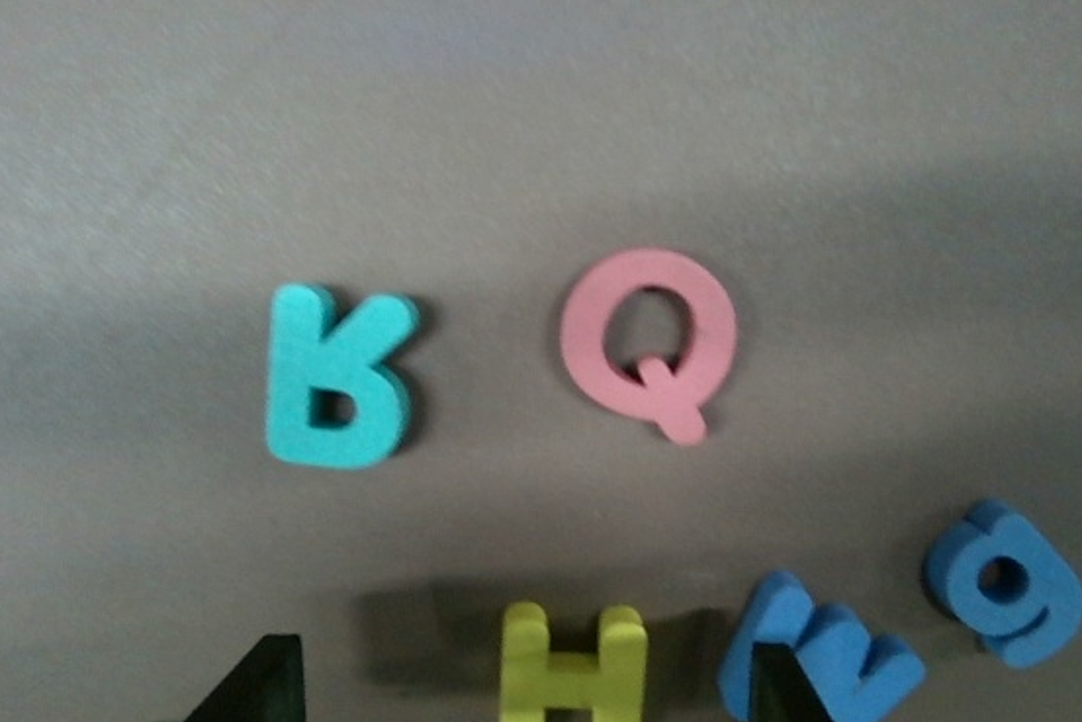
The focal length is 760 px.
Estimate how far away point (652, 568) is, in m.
0.157
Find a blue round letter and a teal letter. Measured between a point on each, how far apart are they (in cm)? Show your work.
Blue round letter: at (1006, 584), depth ~ 15.5 cm
Teal letter: at (341, 378), depth ~ 13.9 cm
Difference in the image plane ~ 13.8 cm
Depth difference = 15.5 - 13.9 = 1.6 cm
Straight-line distance = sqrt(difference in the image plane**2 + depth difference**2) = sqrt(13.8**2 + 1.6**2) = 13.9 cm
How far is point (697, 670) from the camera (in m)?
0.162
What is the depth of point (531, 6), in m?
0.135
